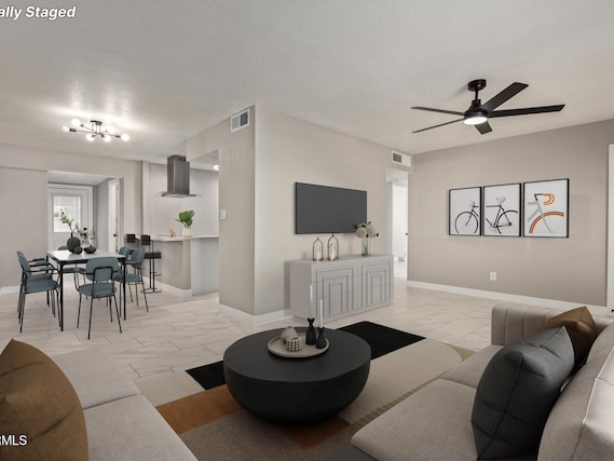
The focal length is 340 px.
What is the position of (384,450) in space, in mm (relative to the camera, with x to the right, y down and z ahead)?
(286, 816, 1265)

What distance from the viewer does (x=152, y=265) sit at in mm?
6531

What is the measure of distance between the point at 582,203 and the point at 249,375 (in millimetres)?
5575

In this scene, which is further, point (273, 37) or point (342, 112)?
point (342, 112)

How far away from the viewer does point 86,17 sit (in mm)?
2397

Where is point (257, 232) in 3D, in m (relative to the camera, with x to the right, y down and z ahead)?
(-0.64, 0.03, 4.27)

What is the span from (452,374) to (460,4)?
7.89ft

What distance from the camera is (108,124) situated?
195 inches

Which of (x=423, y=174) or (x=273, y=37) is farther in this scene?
(x=423, y=174)

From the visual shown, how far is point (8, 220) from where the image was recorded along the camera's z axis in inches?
243

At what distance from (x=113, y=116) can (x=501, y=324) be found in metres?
5.08

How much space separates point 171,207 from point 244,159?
4.48m

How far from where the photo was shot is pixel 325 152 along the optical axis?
513 cm

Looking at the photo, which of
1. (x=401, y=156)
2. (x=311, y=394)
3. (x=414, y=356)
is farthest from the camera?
(x=401, y=156)

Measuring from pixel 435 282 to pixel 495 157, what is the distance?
252 cm

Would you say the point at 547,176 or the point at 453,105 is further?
the point at 547,176

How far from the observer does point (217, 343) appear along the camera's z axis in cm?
357

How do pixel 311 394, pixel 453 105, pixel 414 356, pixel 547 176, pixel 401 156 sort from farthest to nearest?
pixel 401 156 > pixel 547 176 > pixel 453 105 > pixel 414 356 > pixel 311 394

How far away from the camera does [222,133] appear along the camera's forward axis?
485 cm

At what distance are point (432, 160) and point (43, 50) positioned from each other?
617 centimetres

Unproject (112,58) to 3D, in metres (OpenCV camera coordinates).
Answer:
(-1.75, -1.54, 2.99)

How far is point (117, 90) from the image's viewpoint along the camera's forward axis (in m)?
3.67

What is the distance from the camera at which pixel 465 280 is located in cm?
629
